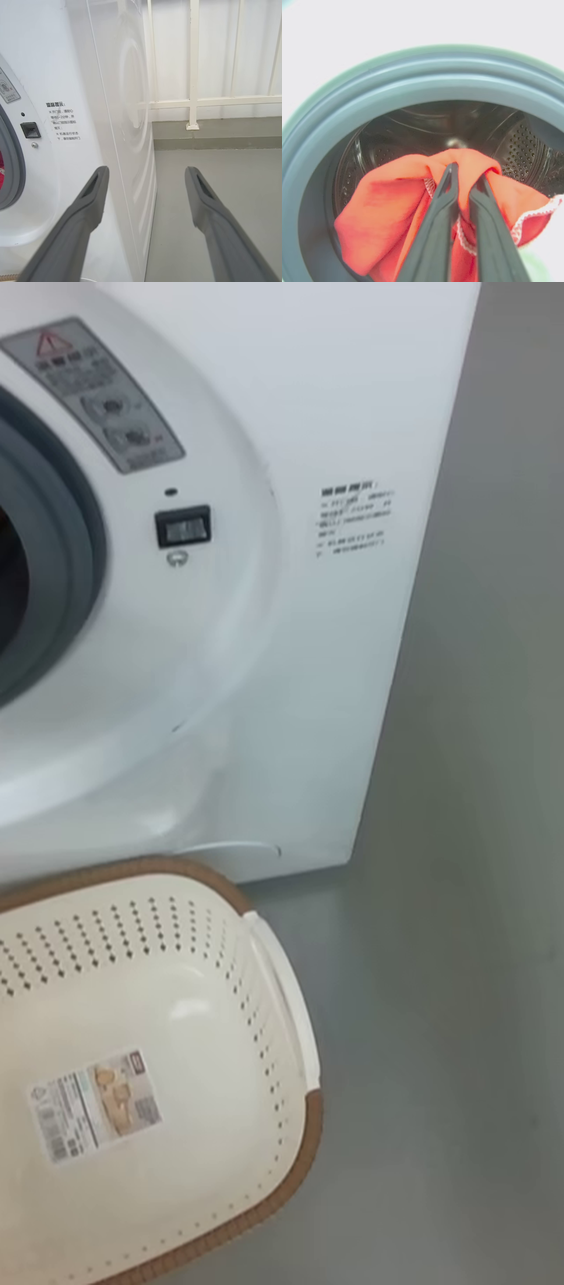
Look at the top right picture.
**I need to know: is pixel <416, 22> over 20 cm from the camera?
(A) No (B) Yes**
A

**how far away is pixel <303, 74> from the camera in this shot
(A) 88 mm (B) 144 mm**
B

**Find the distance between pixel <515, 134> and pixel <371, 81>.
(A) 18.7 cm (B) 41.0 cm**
B

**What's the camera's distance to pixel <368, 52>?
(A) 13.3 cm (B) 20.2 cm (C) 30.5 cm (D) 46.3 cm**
A

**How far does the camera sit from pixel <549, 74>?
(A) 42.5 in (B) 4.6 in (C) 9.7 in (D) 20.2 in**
B

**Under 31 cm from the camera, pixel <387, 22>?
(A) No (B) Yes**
B

